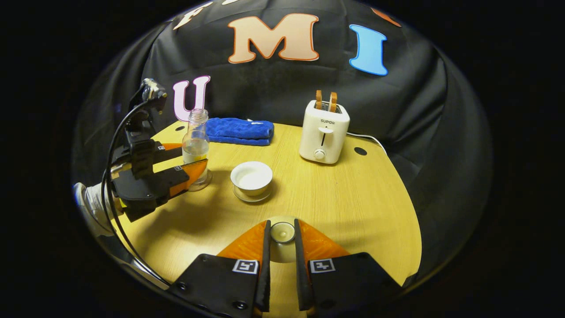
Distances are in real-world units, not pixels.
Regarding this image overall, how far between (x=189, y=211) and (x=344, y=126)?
1.470 ft

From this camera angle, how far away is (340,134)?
1.137ft

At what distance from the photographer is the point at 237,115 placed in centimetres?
65.9

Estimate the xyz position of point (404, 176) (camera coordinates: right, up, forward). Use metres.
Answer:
(0.634, -0.083, 0.534)

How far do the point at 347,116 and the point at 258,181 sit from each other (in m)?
0.300

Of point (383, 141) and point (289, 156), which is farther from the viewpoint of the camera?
point (383, 141)

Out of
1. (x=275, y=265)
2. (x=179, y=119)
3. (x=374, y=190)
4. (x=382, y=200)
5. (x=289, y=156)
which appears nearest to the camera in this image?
(x=275, y=265)

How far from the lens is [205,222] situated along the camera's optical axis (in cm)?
24.3

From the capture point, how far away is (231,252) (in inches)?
3.10

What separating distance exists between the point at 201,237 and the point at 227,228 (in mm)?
63

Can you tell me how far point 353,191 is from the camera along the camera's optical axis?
332mm

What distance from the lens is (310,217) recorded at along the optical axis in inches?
10.73

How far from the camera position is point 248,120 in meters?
0.669

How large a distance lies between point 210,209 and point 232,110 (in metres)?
0.568

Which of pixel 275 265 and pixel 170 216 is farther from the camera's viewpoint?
pixel 170 216

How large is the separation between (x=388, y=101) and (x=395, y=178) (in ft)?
1.160

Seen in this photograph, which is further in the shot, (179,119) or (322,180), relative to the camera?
(179,119)

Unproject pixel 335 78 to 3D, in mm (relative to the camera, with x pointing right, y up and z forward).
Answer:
(207, 380, 444)

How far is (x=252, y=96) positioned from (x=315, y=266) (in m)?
0.684

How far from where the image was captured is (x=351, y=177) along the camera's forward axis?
376 mm

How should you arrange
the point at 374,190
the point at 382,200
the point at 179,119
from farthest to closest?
the point at 179,119 → the point at 374,190 → the point at 382,200

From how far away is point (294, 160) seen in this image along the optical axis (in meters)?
0.433

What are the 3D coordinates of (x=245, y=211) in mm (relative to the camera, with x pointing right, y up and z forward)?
(-80, -117, 279)
